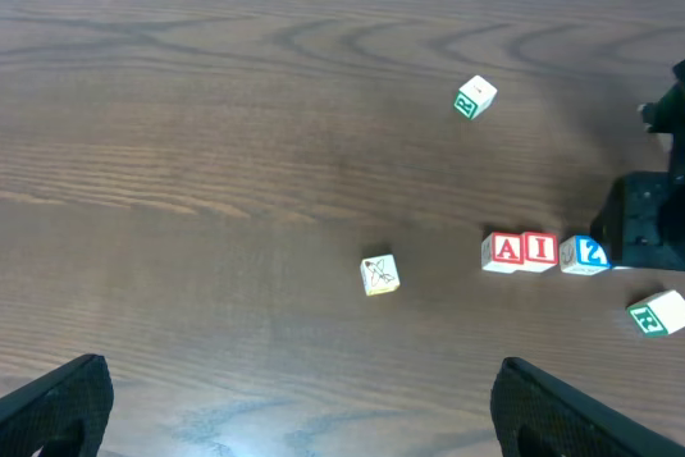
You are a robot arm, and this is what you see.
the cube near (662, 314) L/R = right
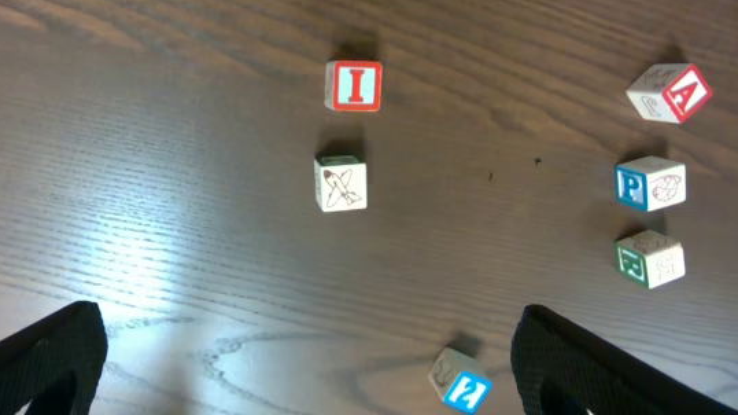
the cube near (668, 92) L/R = right
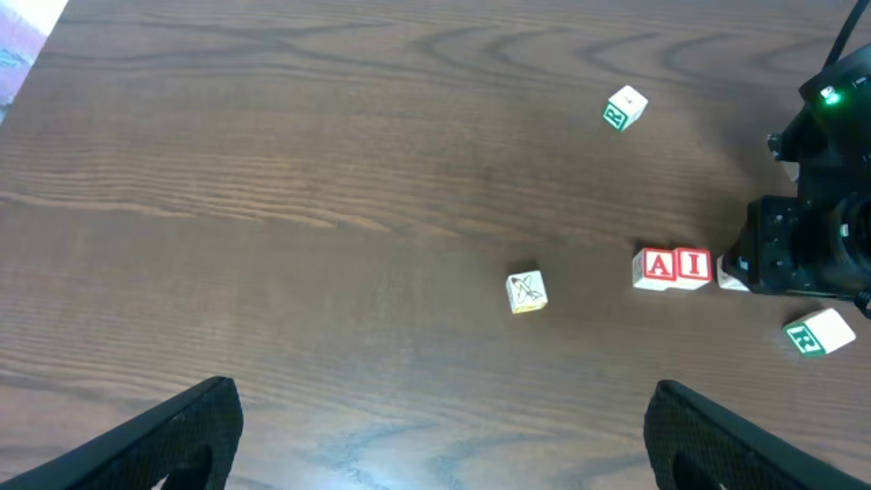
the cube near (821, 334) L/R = right
